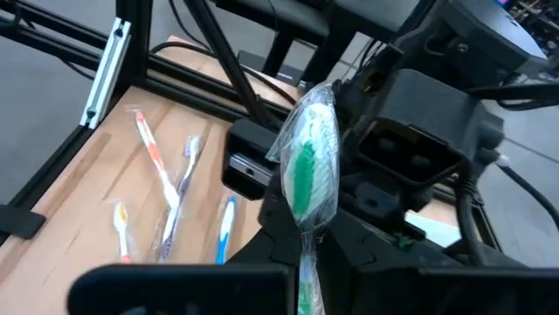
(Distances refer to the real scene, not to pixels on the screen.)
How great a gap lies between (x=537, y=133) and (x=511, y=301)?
5.222 m

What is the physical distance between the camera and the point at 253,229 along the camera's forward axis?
387mm

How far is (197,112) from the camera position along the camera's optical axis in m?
0.477

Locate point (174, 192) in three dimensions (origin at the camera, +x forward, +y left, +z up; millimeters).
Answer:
(361, 134, -44)

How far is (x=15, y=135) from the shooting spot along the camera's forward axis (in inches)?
45.89

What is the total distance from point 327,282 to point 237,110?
0.445m

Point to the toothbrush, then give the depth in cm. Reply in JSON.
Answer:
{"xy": [305, 178], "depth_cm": 8.2}

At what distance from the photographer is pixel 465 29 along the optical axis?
0.494ft

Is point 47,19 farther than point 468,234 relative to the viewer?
Yes

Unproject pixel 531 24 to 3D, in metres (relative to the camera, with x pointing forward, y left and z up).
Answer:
(3.755, -3.359, 1.778)

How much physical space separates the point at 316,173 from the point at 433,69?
13.5 centimetres

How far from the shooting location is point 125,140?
1.290 ft

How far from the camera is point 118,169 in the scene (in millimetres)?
364

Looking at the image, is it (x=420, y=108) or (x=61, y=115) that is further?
(x=61, y=115)

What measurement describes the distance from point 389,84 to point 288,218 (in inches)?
3.64

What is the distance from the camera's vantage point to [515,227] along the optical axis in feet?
7.515

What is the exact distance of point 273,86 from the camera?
0.600m

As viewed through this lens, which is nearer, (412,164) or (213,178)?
(412,164)
